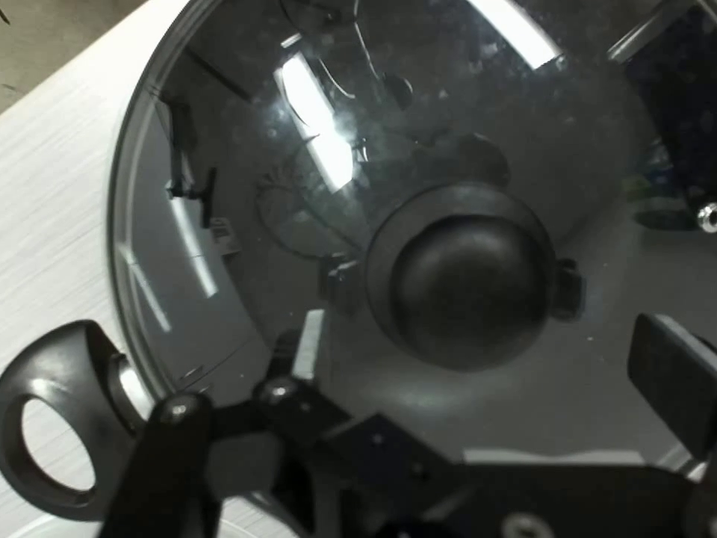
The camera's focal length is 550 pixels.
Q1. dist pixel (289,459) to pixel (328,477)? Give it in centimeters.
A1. 2.4 centimetres

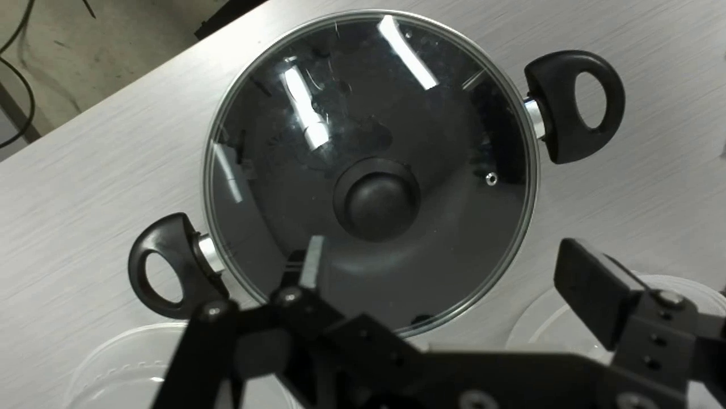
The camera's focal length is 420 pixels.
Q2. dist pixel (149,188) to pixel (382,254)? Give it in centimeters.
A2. 24.2 centimetres

